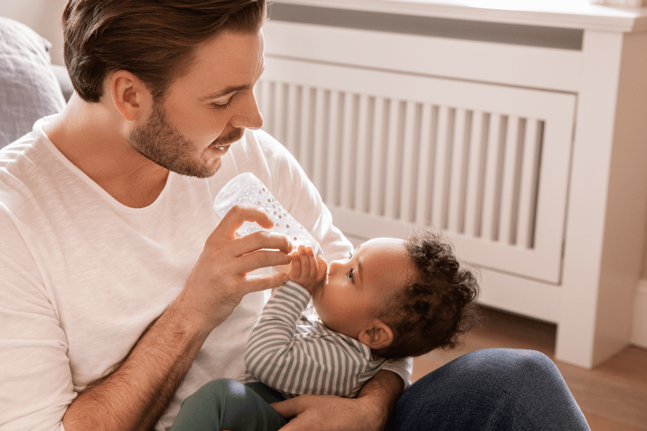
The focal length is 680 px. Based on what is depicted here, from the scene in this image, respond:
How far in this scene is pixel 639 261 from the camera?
6.98 feet

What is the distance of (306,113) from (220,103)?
144 centimetres

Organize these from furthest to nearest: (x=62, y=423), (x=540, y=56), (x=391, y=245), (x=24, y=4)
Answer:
(x=24, y=4)
(x=540, y=56)
(x=391, y=245)
(x=62, y=423)

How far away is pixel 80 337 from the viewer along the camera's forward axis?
99 cm

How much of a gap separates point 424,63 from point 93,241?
141 cm

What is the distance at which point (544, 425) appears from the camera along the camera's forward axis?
97 centimetres

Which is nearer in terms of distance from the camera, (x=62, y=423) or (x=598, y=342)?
(x=62, y=423)

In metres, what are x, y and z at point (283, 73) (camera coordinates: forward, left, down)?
(2.47, 0.14, -0.52)

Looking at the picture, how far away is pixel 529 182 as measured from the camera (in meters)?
2.04

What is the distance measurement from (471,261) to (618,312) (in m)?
0.46

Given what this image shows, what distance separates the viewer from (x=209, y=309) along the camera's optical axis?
1.03 meters

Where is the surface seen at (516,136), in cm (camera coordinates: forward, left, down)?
(204, -58, -24)

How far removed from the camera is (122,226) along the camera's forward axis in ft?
3.44

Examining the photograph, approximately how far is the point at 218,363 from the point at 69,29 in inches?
23.0

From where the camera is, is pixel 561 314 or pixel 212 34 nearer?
pixel 212 34

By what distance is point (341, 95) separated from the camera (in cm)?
239

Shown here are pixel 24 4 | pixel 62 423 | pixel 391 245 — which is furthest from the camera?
pixel 24 4

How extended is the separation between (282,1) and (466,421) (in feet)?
5.77

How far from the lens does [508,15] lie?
1.92 metres

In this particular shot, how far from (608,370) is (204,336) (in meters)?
1.44

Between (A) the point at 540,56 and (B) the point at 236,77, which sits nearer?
(B) the point at 236,77

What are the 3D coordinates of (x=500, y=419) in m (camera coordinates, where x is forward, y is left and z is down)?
(0.99, -0.26, 0.30)

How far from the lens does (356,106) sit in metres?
2.38
